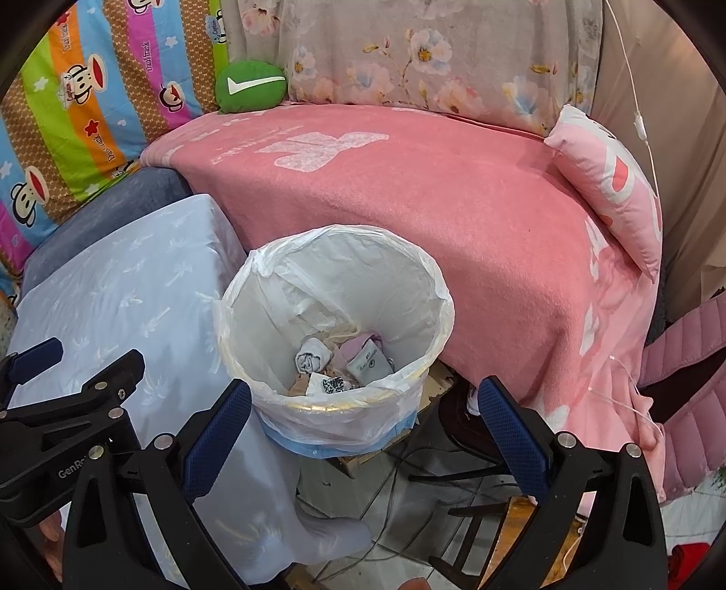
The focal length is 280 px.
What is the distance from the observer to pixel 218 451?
7.7cm

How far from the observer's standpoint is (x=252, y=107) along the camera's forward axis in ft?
3.165

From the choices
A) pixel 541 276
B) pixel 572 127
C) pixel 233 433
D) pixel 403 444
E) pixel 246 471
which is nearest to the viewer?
pixel 233 433

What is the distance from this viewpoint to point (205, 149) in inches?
23.77

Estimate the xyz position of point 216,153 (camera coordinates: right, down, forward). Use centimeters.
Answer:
(-37.5, -38.5, 56.4)

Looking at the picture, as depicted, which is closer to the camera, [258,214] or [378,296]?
[378,296]

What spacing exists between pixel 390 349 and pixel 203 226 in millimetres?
386

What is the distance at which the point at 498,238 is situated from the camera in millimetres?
318

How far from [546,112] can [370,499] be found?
1304 millimetres

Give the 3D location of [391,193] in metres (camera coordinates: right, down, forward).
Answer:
(0.038, -0.163, 0.384)

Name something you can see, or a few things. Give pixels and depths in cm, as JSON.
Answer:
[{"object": "thin white plastic bag", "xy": [254, 291], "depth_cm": 32.2}]

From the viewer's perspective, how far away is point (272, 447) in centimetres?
21.9

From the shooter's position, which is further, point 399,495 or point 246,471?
point 399,495

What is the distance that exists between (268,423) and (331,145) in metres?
0.538

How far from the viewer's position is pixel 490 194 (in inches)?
15.25

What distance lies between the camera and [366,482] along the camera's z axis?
770 mm

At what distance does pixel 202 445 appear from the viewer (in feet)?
0.221

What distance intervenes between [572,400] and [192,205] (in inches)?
29.08
